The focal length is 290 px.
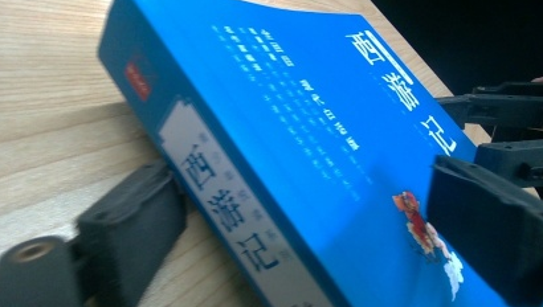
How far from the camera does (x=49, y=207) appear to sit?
8.1 cm

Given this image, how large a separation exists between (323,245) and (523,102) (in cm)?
20.1

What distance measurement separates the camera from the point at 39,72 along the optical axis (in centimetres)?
10.0

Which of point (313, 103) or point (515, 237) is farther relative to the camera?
point (313, 103)

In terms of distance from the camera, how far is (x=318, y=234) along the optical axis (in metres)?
0.07

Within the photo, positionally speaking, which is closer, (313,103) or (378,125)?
(313,103)

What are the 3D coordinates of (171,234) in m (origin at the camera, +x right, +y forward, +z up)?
(-0.027, 0.078, -0.022)

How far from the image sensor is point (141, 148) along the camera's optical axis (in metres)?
0.11

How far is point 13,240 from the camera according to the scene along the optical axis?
0.07 metres

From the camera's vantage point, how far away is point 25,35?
0.10 metres

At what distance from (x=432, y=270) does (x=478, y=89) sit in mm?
190

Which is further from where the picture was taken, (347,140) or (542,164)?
(542,164)

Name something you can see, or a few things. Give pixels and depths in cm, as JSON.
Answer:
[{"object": "blue book", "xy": [293, 126], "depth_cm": 7.6}]

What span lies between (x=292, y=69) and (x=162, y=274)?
0.248 feet

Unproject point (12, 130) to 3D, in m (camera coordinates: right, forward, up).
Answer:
(-0.077, 0.086, 0.007)

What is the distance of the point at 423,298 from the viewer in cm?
7.0

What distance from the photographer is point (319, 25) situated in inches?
5.60
